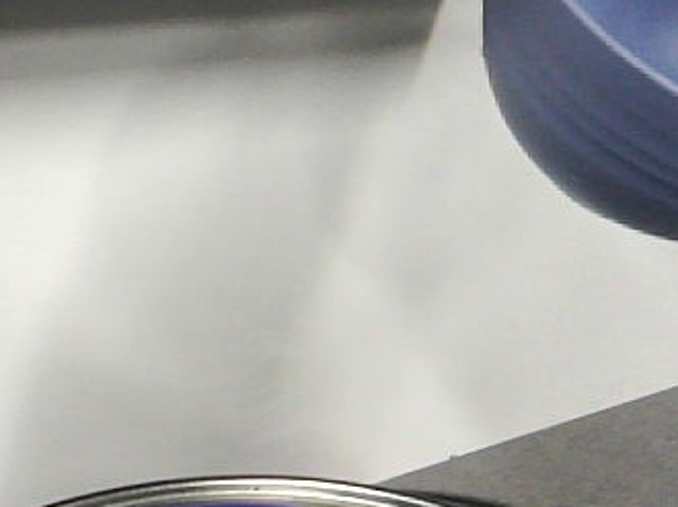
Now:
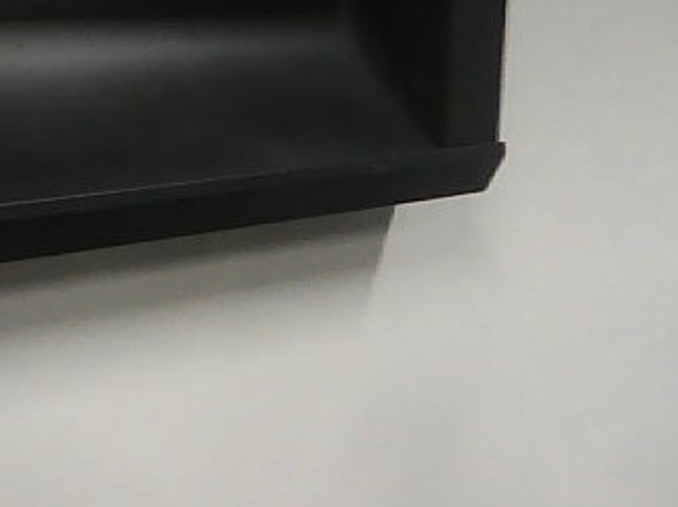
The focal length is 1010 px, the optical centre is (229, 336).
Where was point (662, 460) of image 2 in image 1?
out of view
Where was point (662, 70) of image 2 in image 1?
out of view
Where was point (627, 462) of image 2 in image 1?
[655, 275]
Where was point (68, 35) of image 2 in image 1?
out of view
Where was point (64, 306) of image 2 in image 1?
[104, 56]
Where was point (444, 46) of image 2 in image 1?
out of view
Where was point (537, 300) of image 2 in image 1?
hidden
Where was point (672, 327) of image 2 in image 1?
out of view
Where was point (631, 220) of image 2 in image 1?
out of view
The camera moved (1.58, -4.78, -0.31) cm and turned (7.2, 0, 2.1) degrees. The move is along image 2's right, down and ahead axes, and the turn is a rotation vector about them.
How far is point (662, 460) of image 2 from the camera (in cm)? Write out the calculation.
Match in image 1: out of view, so can't triangulate
Depth ≈ 67.8 cm
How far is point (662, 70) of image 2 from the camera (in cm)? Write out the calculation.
Match in image 1: out of view, so can't triangulate
Depth ≈ 57.9 cm
